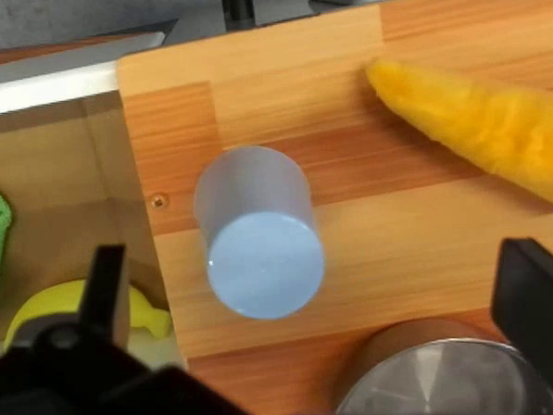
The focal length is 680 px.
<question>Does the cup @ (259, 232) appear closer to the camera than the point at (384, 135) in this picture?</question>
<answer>yes</answer>
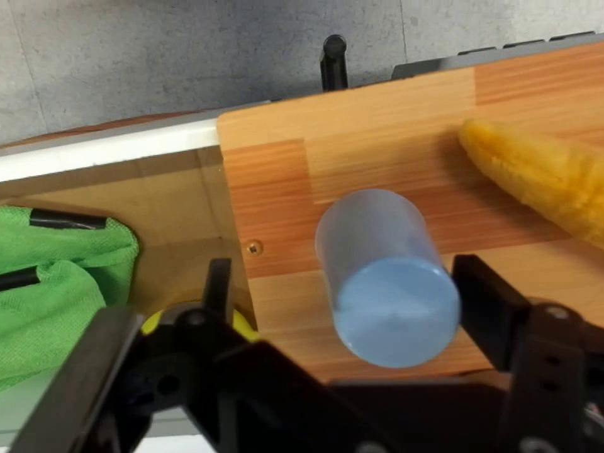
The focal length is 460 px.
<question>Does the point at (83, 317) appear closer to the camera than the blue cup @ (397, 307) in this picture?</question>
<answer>no</answer>
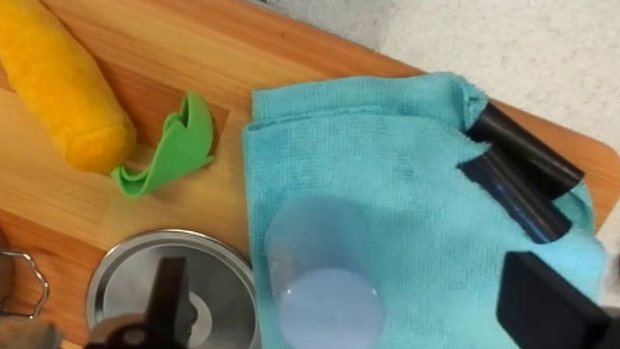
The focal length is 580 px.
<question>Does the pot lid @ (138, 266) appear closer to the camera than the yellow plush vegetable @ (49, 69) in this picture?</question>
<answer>no</answer>
